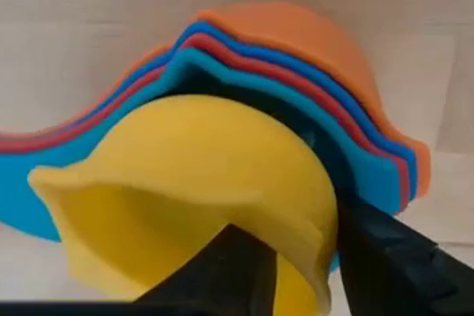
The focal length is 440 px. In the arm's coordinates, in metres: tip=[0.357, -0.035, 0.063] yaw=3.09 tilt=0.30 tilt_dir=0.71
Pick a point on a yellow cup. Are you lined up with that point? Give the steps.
Yellow cup: pixel (192, 192)
Where the gripper would land: (310, 207)
Gap right in the image ≈ -0.022 m
Gap up in the image ≈ 0.018 m
Image right, in the arm's axes = (cos(yaw), sin(yaw)) = (cos(3.09), sin(3.09)) = (-0.999, 0.052)
Image up, in the arm's axes = (-sin(yaw), cos(yaw)) = (-0.052, -0.999)
Move = gap right · image right + gap up · image up = -0.022 · (-0.999, 0.052) + 0.018 · (-0.052, -0.999) = (0.021, -0.019) m
Target = tip + move = (0.357, -0.035) + (0.021, -0.019) = (0.378, -0.054) m
Distance to move = √(0.021² + (-0.019)²) = 0.028 m
Lined up (within 0.02 m)? 0.028 ≥ 0.02, so no
